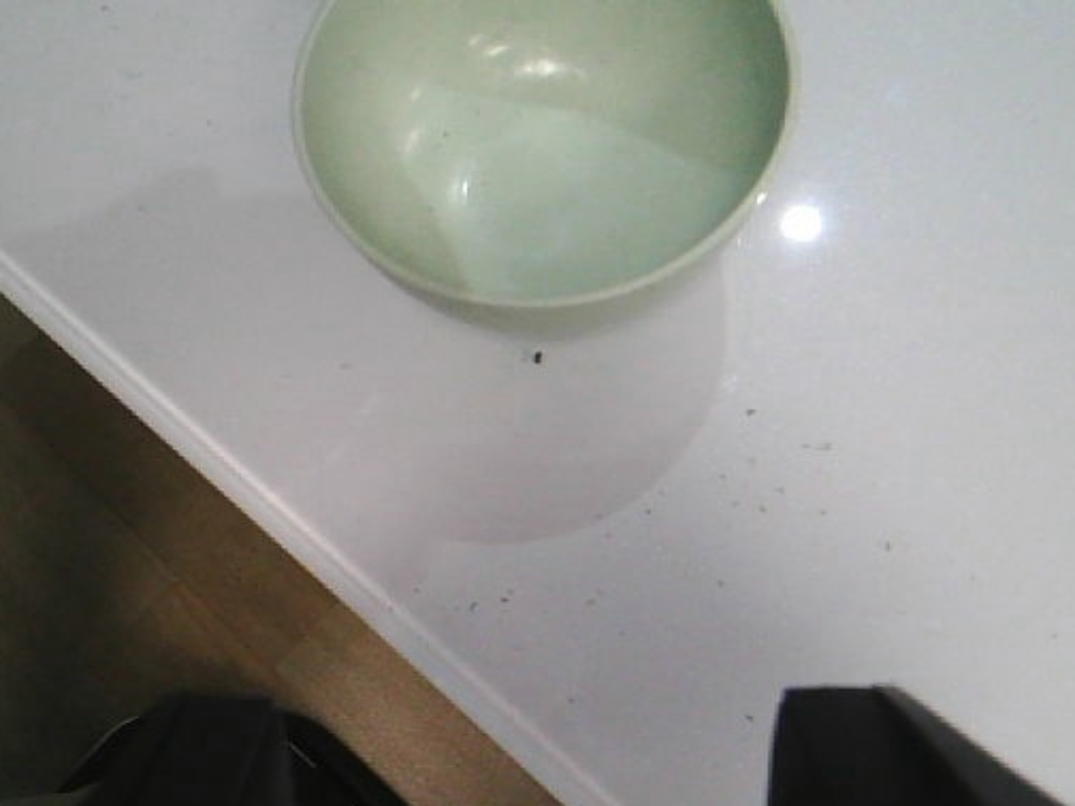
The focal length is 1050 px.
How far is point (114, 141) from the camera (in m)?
0.363
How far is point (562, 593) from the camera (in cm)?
30.2
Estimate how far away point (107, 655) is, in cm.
108.4
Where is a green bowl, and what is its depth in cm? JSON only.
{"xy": [510, 150], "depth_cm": 33.4}
